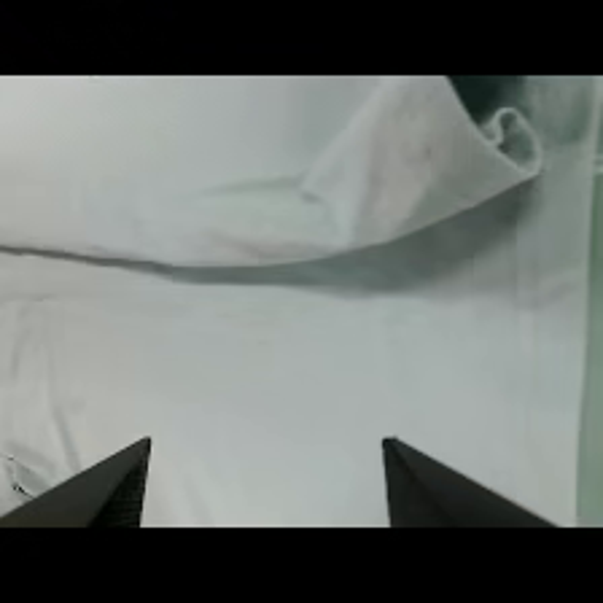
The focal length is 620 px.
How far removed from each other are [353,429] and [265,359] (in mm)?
56

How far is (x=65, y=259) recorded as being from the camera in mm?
399

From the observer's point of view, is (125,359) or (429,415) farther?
(125,359)

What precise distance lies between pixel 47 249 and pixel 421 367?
0.28 m

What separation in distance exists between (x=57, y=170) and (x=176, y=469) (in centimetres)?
19.6

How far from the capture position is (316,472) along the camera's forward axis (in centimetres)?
28.8

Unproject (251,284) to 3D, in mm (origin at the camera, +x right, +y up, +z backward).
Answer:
(-5, 24, -290)

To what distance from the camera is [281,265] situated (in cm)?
27.4

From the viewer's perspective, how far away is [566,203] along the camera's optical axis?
187mm

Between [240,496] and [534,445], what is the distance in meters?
0.17

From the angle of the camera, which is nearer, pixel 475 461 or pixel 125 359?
pixel 475 461

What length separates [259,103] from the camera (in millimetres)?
261

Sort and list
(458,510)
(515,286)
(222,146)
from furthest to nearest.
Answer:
(222,146)
(515,286)
(458,510)

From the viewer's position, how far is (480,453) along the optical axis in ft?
0.75

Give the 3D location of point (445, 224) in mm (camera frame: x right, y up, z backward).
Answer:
(65, 39, -218)

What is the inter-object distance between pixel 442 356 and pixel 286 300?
7.8 centimetres

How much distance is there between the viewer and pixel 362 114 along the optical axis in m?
0.23

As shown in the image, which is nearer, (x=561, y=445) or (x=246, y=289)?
(x=561, y=445)

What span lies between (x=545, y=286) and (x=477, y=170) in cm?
4.3

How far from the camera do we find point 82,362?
417 mm

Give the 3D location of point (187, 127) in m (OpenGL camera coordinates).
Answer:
(-0.036, 0.099, -0.294)

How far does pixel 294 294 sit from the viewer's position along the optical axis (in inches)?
10.76

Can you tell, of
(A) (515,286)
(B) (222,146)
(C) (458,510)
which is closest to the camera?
(C) (458,510)
